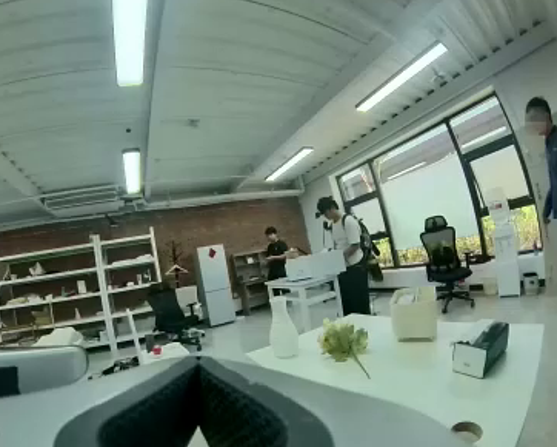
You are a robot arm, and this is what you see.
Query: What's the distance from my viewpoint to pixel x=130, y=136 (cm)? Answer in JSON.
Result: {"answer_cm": 231.8}
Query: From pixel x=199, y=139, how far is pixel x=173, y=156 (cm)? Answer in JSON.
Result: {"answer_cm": 54.7}
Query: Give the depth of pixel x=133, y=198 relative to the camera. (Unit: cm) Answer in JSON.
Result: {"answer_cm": 353.6}
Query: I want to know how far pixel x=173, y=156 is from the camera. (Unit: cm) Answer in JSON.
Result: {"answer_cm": 317.7}
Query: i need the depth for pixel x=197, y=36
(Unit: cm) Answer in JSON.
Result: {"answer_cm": 150.3}
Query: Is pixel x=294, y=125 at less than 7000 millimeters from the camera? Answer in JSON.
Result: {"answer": true}
